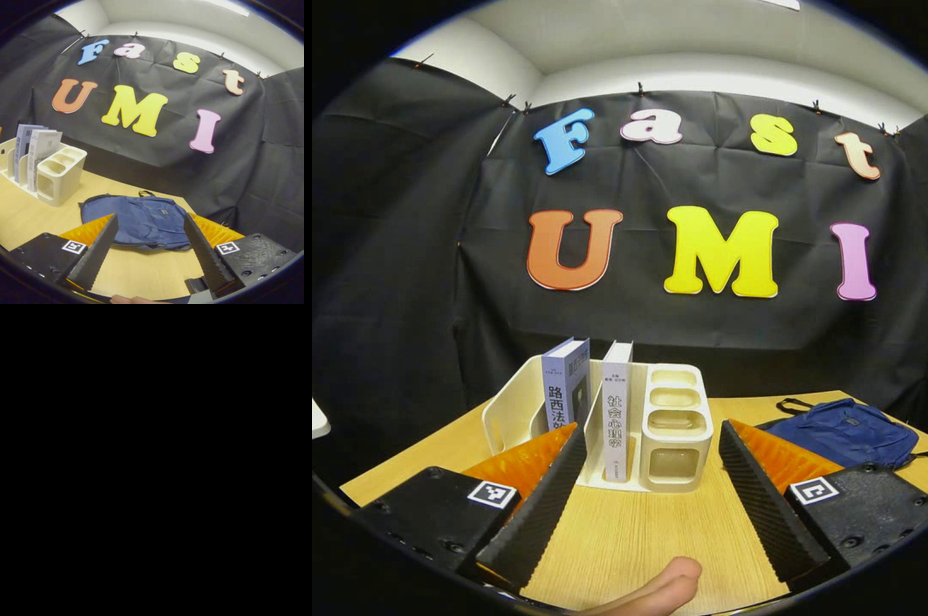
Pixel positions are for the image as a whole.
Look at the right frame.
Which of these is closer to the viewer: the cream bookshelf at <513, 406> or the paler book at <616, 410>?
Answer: the paler book
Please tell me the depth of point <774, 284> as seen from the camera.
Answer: 72.0 cm
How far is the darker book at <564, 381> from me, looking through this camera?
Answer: 34.5 cm
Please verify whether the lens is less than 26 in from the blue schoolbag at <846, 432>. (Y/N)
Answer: Y
